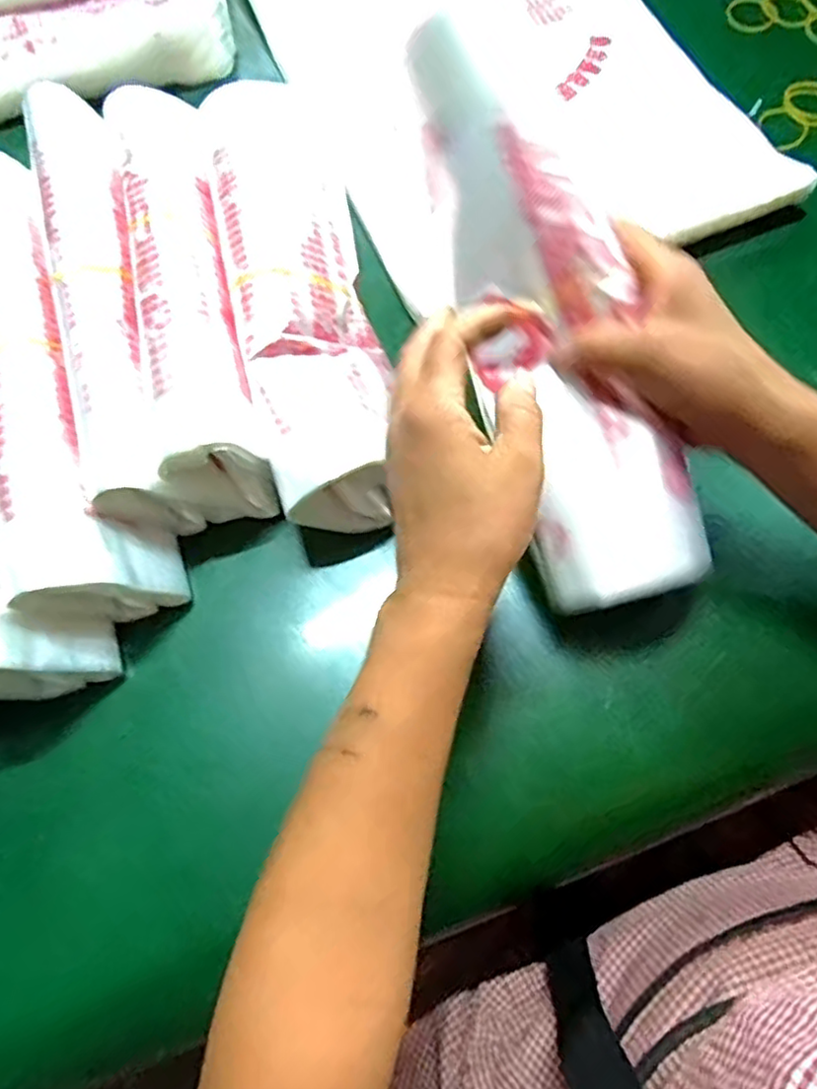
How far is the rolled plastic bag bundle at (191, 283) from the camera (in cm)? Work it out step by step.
Opposite edges: (133, 87), (222, 523)
Real size ≈ 28.0 cm
Size in the image = √((222 - 133)² + (523 - 87)²) = 445 px
Focal length ≈ 660 px
Depth = focal length · real size / size in the image = 660 · 28.0 / 445 = 41.5 cm
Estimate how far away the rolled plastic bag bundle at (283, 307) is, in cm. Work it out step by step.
Opposite edges: (242, 80), (355, 534)
Real size ≈ 30.1 cm
Size in the image = √((355 - 242)² + (534 - 80)²) = 468 px
Depth = focal length · real size / size in the image = 660 · 30.1 / 468 = 42.4 cm
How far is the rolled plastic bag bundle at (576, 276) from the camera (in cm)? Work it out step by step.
Opposite edges: (448, 11), (618, 605)
Real size ≈ 31.4 cm
Size in the image = √((618 - 448)² + (605 - 11)²) = 618 px
Depth = focal length · real size / size in the image = 660 · 31.4 / 618 = 33.5 cm
